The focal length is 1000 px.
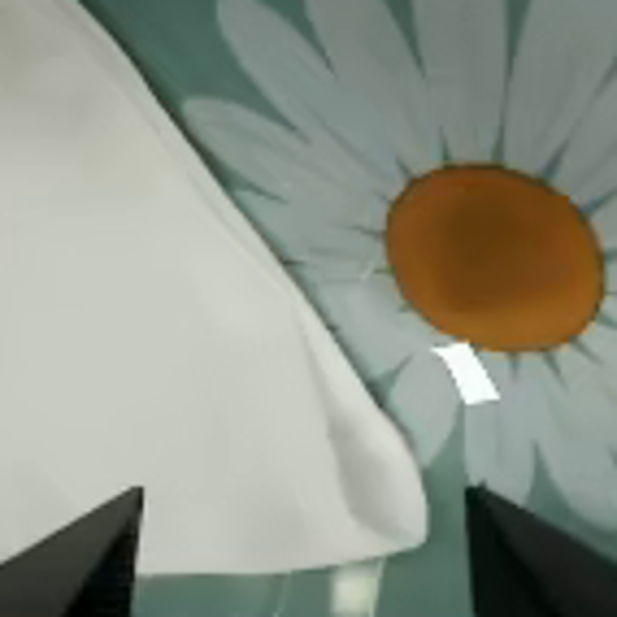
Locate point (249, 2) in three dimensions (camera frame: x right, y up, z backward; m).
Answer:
(-0.009, 0.049, -0.159)

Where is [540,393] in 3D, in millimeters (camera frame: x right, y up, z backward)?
(41, -15, -178)

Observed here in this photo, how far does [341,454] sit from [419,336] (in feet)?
0.126

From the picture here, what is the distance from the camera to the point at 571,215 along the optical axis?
154 mm

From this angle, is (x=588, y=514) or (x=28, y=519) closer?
(x=588, y=514)

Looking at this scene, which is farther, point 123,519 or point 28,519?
point 28,519

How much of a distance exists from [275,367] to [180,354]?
0.079ft

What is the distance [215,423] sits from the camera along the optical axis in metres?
0.224

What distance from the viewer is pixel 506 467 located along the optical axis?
19.4cm

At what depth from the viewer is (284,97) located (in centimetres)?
16.6

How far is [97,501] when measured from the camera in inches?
10.66

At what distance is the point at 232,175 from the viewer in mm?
181

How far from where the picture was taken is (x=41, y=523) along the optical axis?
0.288m

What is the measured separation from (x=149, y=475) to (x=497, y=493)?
0.096 m

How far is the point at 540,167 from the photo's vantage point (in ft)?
0.498

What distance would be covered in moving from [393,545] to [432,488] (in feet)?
0.065

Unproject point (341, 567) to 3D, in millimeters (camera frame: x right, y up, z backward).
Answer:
(8, -62, -237)

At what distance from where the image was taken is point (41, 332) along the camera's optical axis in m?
0.233

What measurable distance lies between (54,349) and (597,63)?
14.5 cm

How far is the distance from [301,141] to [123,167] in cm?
4.1

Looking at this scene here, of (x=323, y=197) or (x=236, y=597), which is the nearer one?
(x=323, y=197)
